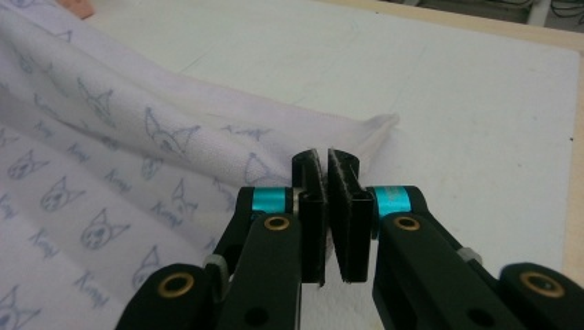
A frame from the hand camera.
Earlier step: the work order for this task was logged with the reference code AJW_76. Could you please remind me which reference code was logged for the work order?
The code was AJW_76.

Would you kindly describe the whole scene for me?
A pale cloth printed with blue cartoon faces and lettering is spread over a white surface, with one corner pointing to the right. A black gripper with turquoise bands on its fingers reaches in from the bottom of the view. Part of the surface's light wooden-coloured edge is visible along the top and right.

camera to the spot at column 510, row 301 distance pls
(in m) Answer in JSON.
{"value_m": 0.054}

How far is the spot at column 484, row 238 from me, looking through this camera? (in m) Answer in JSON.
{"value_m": 0.172}

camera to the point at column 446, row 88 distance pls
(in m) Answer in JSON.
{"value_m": 0.256}

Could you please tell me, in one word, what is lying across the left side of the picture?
Cloth

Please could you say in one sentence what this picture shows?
A black two-fingered gripper is positioned near the corner of a pale patterned cloth on a white surface.

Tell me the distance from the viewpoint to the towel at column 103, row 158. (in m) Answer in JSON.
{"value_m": 0.215}

